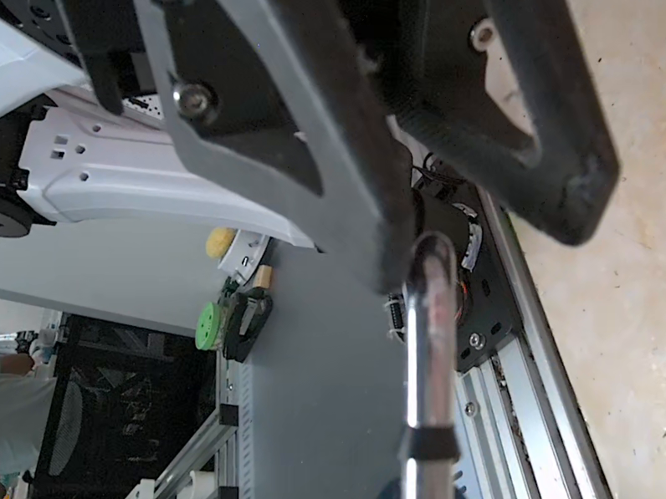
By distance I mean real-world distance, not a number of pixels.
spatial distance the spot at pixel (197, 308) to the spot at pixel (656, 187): 836 mm.
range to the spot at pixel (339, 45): 73 mm.
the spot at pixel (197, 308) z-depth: 1033 mm.
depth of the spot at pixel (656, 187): 333 mm.
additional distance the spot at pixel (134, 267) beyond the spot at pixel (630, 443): 647 mm.
